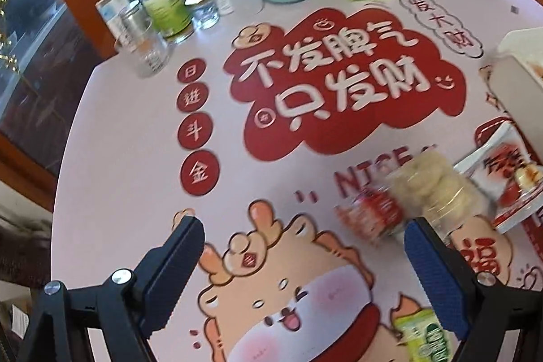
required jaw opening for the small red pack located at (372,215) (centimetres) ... 5
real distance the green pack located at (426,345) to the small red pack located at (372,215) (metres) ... 0.13
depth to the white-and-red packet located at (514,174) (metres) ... 0.20
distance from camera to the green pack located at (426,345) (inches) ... 7
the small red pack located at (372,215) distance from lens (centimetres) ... 23
